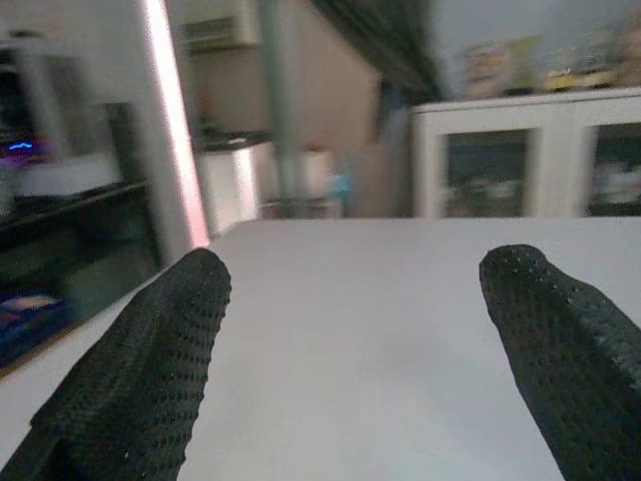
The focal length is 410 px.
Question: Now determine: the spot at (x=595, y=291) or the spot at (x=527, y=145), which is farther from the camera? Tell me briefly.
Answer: That's the spot at (x=527, y=145).

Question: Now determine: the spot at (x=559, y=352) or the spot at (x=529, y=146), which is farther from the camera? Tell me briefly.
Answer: That's the spot at (x=529, y=146).

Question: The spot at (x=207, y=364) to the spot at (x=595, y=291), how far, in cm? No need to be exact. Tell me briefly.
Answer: My estimate is 8 cm.

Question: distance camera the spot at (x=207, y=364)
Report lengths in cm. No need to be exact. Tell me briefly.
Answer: 9 cm, roughly.

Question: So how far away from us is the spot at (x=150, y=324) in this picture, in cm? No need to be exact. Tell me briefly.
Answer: Close to 7 cm.

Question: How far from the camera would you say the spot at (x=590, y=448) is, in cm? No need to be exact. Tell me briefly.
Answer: About 7 cm.

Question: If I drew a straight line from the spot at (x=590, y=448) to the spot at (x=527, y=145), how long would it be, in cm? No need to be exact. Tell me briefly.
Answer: Best guess: 110 cm.

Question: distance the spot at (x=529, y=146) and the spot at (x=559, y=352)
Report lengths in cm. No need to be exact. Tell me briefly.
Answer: roughly 110 cm

